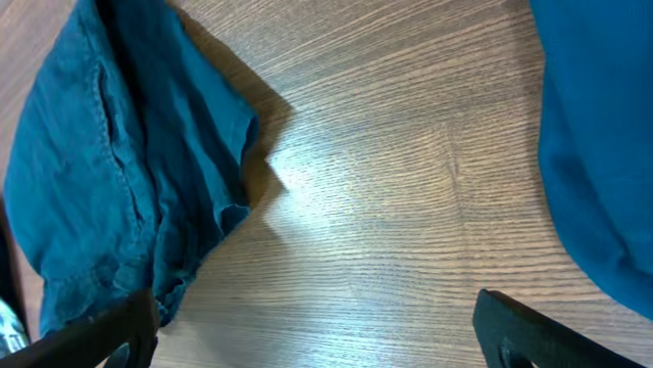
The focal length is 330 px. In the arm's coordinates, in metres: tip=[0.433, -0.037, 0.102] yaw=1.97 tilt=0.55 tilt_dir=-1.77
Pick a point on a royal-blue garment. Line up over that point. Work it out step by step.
Royal-blue garment: pixel (602, 153)
Where the gripper would land: (411, 220)
Offset right in the picture ≈ 0.080 m
Offset up in the picture ≈ 0.041 m
Picture right, in the arm's axes = (cos(yaw), sin(yaw)) = (cos(1.97), sin(1.97)) = (-0.389, 0.921)
Picture up, in the arm's axes = (-sin(yaw), cos(yaw)) = (-0.921, -0.389)
Move = offset right × picture right + offset up × picture up = 0.080 × (-0.389, 0.921) + 0.041 × (-0.921, -0.389) = (-0.069, 0.058) m
New position = tip + move = (0.433, -0.037) + (-0.069, 0.058) = (0.364, 0.021) m
Distance to move = √((-0.069)² + 0.058²) = 0.090 m
Already lined up (within 0.02 m)? 0.090 ≥ 0.02, so no
